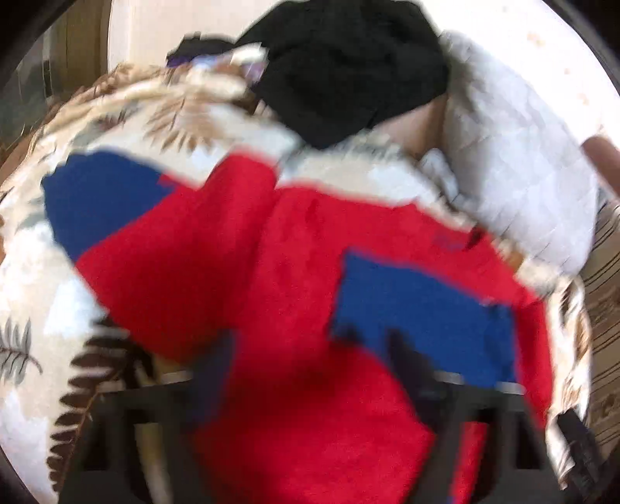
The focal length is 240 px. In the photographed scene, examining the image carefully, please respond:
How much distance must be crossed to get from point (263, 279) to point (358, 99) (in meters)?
0.297

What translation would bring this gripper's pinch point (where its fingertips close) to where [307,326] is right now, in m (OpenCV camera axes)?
(-0.001, -0.002, -0.001)

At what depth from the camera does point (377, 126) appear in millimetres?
325

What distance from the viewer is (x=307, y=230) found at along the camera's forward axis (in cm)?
16.5

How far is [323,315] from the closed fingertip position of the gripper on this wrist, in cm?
1.2

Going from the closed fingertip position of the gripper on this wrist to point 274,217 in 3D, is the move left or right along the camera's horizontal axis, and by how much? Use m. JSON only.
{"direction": "left", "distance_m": 0.023}

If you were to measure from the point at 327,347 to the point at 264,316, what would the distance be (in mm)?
39

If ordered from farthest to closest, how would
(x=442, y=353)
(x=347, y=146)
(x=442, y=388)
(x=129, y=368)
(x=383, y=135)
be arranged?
1. (x=383, y=135)
2. (x=347, y=146)
3. (x=442, y=353)
4. (x=129, y=368)
5. (x=442, y=388)

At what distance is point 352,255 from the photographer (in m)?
0.167

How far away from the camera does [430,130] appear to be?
317 mm

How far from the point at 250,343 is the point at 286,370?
23mm

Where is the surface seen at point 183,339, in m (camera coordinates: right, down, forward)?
(-0.064, 0.037, 0.106)

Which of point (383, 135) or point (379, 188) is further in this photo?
point (383, 135)

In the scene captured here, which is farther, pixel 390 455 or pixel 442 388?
pixel 390 455

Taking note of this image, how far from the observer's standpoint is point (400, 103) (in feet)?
0.952

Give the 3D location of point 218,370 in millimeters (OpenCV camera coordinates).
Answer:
(-34, 39, 78)

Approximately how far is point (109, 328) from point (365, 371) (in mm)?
147

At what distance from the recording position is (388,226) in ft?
0.640

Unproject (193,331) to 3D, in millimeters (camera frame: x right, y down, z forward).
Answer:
(-59, 33, 109)

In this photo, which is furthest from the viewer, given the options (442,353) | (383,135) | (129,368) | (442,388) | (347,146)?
(383,135)

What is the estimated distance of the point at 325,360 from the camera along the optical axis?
0.122 m

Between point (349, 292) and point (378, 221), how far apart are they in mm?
78

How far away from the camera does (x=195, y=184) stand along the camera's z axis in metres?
0.173

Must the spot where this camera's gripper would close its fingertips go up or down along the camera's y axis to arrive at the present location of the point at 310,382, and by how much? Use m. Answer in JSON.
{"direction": "down", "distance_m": 0.025}

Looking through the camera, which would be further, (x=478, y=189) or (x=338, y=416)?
(x=478, y=189)

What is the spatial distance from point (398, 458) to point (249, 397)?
0.092 m

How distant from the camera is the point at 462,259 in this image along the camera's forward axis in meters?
0.205
